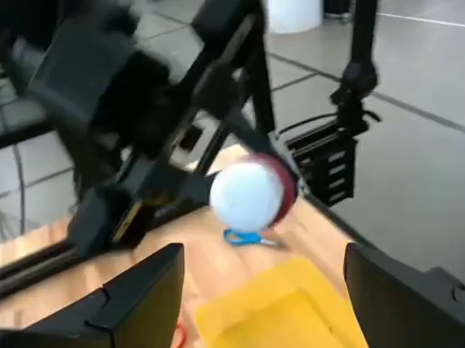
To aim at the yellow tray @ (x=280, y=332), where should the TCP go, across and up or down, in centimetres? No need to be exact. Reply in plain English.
6 cm to the right and 30 cm down, then it's aligned.

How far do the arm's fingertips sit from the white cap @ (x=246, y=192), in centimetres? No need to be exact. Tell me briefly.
Looks like 3 cm.

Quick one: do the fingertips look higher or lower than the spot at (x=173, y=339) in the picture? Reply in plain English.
The fingertips are higher in the picture.

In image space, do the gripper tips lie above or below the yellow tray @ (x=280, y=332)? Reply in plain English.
The gripper tips appear above the yellow tray @ (x=280, y=332) in the image.

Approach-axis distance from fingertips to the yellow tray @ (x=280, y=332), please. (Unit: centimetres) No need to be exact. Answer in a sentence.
It's 31 cm.

